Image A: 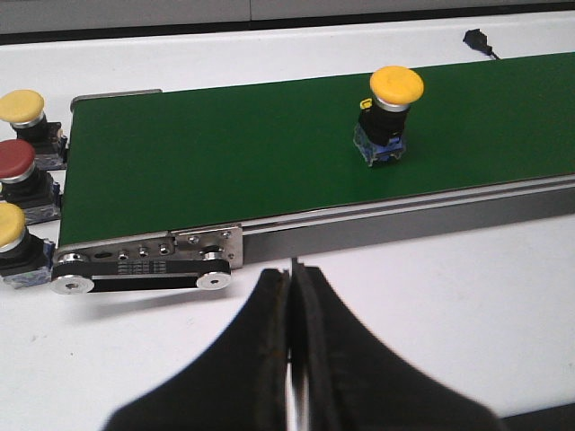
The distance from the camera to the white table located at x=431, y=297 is fifteen inches.
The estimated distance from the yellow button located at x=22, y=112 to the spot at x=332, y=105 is eleven inches.
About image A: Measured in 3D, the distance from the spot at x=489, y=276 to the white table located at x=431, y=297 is two inches.
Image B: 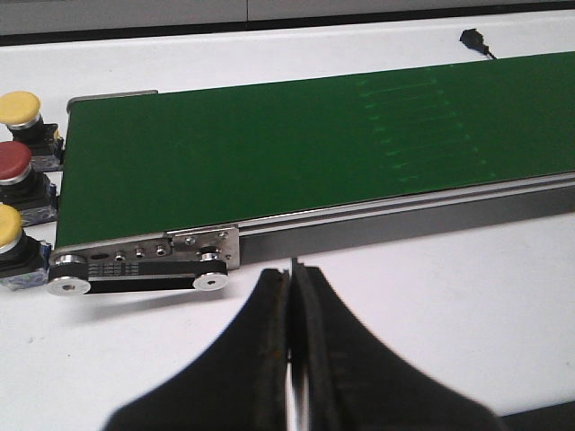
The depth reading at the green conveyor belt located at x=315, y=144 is fifteen inches.
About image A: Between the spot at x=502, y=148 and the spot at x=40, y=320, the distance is sixteen inches.
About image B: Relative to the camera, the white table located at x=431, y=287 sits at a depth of fifteen inches.
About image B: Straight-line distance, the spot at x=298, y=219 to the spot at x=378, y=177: three inches.
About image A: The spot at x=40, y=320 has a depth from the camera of fourteen inches.
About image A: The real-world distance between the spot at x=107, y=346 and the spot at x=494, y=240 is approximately fourteen inches.
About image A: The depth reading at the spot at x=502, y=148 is fifteen inches.
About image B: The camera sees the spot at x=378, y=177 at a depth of fourteen inches.
